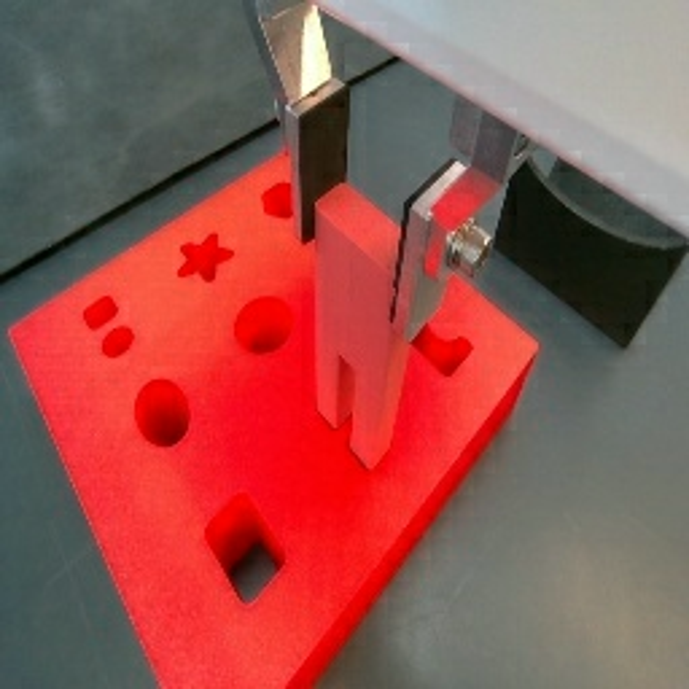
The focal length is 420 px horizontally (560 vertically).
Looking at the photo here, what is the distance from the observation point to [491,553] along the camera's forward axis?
23.7 cm

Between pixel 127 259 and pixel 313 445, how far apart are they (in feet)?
0.55

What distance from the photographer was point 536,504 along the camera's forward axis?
0.25 meters

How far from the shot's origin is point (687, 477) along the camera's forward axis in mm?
258

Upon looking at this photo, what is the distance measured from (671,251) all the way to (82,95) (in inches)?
18.22

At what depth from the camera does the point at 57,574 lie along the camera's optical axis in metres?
0.23

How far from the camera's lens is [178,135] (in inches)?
16.07

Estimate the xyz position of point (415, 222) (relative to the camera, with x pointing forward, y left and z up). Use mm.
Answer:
(110, -21, 25)

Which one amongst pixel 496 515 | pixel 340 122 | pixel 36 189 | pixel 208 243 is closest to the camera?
pixel 340 122

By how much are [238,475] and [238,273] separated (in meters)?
0.11

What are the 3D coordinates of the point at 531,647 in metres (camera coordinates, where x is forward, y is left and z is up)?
(0.214, -0.100, -0.115)

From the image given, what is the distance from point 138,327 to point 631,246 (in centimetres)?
31.8

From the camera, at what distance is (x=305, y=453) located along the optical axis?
0.21m

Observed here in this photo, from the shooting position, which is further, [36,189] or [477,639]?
[36,189]

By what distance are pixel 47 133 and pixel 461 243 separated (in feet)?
1.29

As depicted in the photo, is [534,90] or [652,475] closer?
[534,90]

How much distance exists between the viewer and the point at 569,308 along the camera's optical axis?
0.33m

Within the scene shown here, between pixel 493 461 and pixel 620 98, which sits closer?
pixel 620 98

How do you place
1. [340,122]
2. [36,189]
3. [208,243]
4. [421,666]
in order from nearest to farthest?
1. [340,122]
2. [421,666]
3. [208,243]
4. [36,189]

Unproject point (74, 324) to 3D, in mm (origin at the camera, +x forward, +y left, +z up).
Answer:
(256, 161, 11)

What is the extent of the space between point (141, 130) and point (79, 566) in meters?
0.29

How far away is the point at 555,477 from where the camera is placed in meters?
0.26

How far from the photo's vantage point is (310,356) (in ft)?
0.80
